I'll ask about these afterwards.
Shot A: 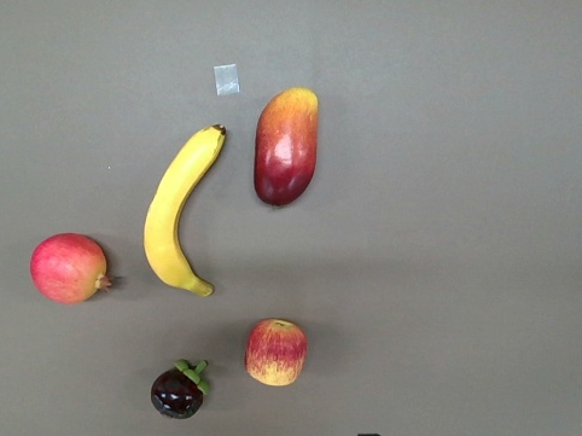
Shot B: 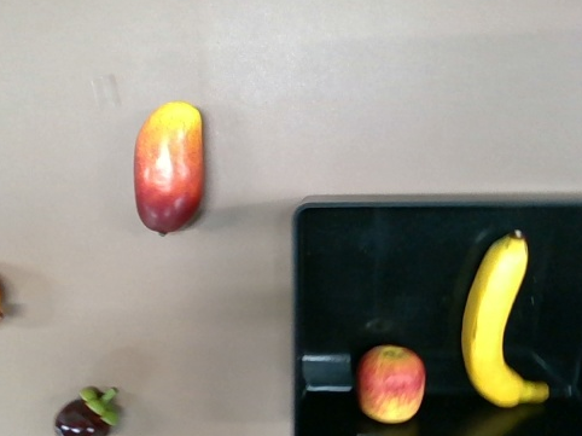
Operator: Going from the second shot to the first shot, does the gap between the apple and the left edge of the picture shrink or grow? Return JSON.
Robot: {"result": "shrink"}
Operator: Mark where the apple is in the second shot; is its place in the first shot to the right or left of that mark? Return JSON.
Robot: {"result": "left"}
